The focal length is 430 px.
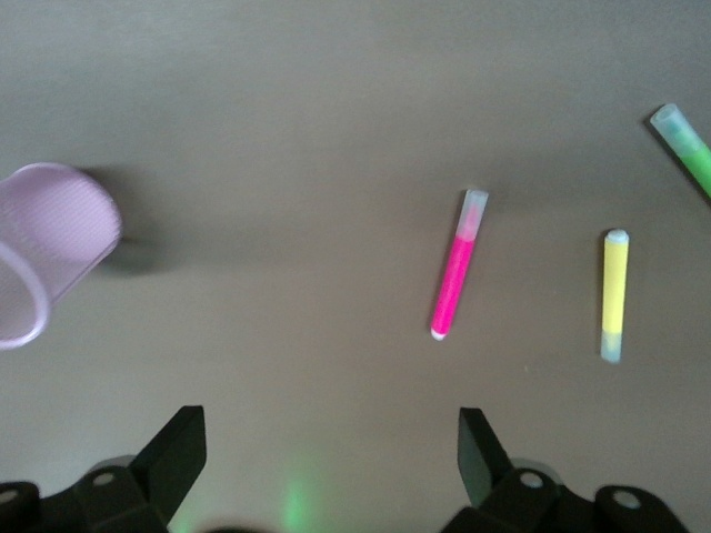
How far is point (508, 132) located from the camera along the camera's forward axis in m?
0.29

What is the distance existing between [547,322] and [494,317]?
4.7 centimetres

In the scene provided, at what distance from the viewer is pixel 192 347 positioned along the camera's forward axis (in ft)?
1.29

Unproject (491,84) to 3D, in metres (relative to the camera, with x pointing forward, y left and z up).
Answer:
(0.271, -0.084, 0.118)

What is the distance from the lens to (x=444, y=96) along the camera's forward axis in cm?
27.5

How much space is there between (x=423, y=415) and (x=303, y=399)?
12.3cm

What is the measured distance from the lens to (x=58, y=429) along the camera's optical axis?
18.06 inches

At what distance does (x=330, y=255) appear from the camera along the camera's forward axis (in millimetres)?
340

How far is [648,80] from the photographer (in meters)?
0.27

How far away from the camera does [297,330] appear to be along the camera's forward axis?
1.248 ft

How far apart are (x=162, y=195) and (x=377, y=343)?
0.701ft

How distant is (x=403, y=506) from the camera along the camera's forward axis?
1.738ft

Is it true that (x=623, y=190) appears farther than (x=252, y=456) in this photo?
No

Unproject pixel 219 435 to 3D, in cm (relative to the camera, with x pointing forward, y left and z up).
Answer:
(46.1, 15.0, -17.7)

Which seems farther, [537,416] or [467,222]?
[537,416]

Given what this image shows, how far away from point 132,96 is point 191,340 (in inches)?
8.21

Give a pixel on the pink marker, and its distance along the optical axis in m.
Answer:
(456, 278), 0.341 m

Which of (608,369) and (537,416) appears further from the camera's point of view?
(537,416)
